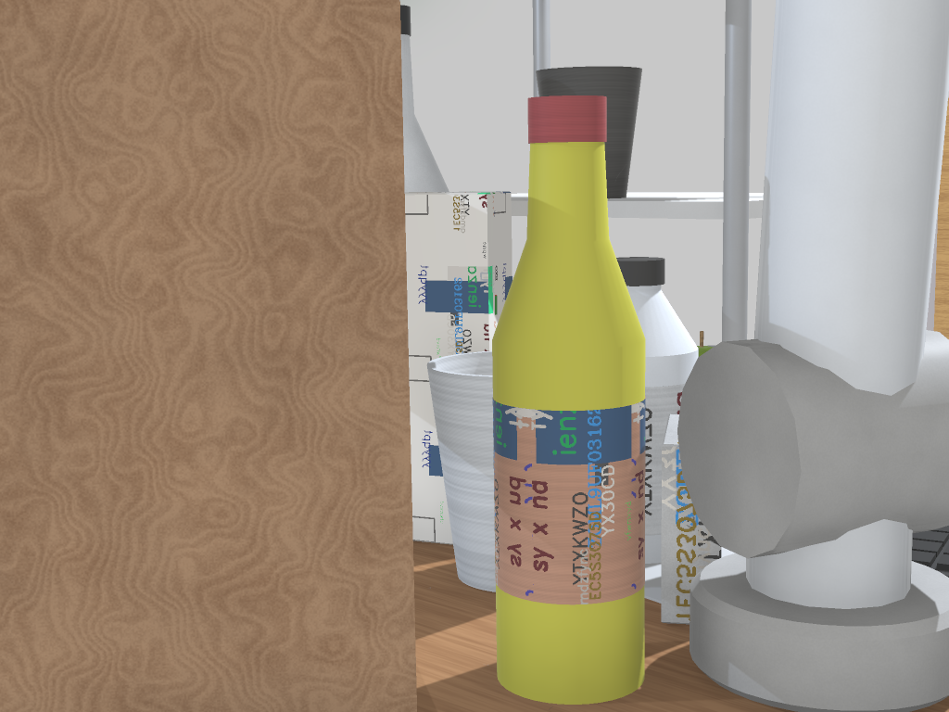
Prompt: What's the spatial distance between the bottle at [569, 432] and the surface at [29, 680] in m?
Response: Around 0.207 metres

Prompt: How far do you reckon the surface at [649, 539] is from the surface at [334, 402] in m?
Response: Around 0.279 metres

Prompt: Okay, the bottle at [569, 432] versus the surface at [128, 104]: which one's closer to the camera?
Response: The surface at [128, 104]

Prompt: Distance to the surface at [632, 591] exceeds distance to the surface at [29, 680] by how much in m?
Response: Around 0.073 metres

Prompt: Kindly provide the distance between the surface at [161, 678] and the surface at [629, 130]. In m, please.
Response: Around 0.525 metres

